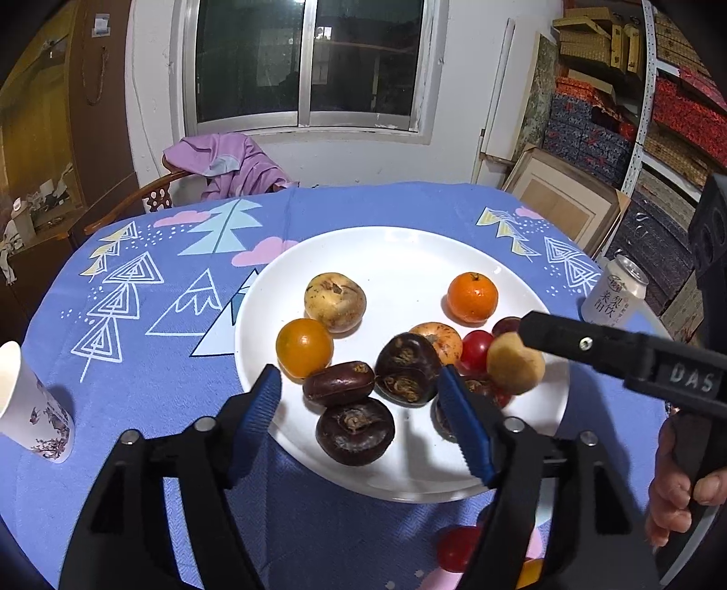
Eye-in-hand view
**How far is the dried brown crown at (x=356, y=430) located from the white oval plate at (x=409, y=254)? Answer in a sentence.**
The direct distance between the dried brown crown at (x=356, y=430) and the white oval plate at (x=409, y=254) works out to 19.7 cm.

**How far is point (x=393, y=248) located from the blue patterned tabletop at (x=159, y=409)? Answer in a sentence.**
The direct distance between point (x=393, y=248) and the blue patterned tabletop at (x=159, y=409) works out to 26.2 cm.

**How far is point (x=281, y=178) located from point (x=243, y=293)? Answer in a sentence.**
The direct distance between point (x=281, y=178) and point (x=243, y=293) works out to 55.7 cm.

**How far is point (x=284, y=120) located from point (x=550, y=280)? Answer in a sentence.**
The direct distance between point (x=284, y=120) and point (x=550, y=280) works out to 125.6 cm.

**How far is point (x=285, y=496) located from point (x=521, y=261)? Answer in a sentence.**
The direct distance between point (x=285, y=496) and point (x=521, y=261) works out to 37.7 cm.

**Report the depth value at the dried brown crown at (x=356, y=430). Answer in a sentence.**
From where the picture was taken, the dried brown crown at (x=356, y=430) is about 13.5 cm away.

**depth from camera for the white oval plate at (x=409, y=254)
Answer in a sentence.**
Seen from the camera, the white oval plate at (x=409, y=254) lies at a depth of 28.6 cm.

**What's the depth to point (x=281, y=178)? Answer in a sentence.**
From the lens, point (x=281, y=178) is about 69.1 cm away.

